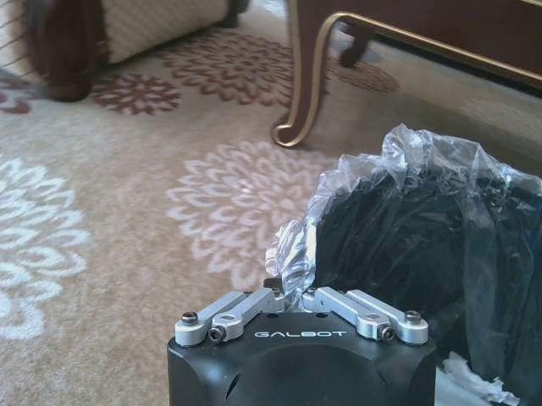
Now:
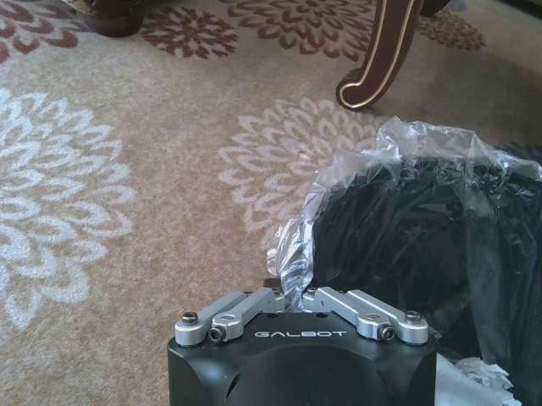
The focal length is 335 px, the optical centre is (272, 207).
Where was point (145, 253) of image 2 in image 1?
[99, 286]
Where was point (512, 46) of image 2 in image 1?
[422, 87]
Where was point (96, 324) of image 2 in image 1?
[51, 355]
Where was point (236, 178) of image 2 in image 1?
[183, 213]
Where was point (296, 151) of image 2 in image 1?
[238, 187]
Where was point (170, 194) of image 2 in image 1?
[122, 232]
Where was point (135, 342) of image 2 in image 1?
[90, 368]
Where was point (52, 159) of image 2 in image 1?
[6, 212]
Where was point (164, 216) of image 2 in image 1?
[117, 252]
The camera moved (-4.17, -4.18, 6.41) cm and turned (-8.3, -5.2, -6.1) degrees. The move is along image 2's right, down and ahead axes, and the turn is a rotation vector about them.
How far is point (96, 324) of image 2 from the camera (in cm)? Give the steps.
Same point in image 1: (51, 355)
Lens distortion: small
With the camera's turn undone = (51, 355) rotated by (8.3, 5.2, 6.1) degrees = (90, 274)
Disparity in y = 274 - 324 = -50 px
Pixels from centre = 274 - 207 = 67 px
Depth = (focal length × move down - pixels from centre × move ahead) / disparity = (335 × (-4.18) - 67 × 6.41) / (-50) = (-1400.3 - 429.47) / (-50) = -1829.77 / (-50) = 36.6 cm
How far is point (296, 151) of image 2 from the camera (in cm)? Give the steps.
Same point in image 1: (238, 187)
Lens distortion: small
With the camera's turn undone = (238, 187) rotated by (8.3, 5.2, 6.1) degrees = (273, 136)
Disparity in x = 273 - 296 = -23 px
Pixels from centre = 273 - 272 = 1 px
Depth = (focal length × move right - pixels from centre × move ahead) / disparity = (335 × (-4.17) - 1 × 6.41) / (-23) = (-1396.95 - 6.41) / (-23) = -1403.36 / (-23) = 61.0 cm
